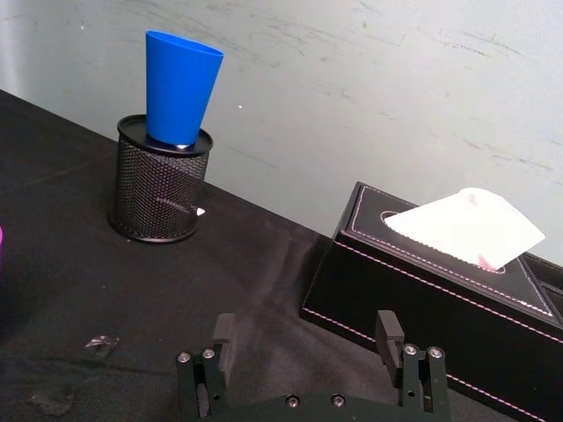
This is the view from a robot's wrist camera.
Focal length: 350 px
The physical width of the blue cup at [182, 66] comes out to 0.05 metres.
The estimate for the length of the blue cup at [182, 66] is 0.09 metres.
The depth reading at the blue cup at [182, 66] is 0.26 metres.
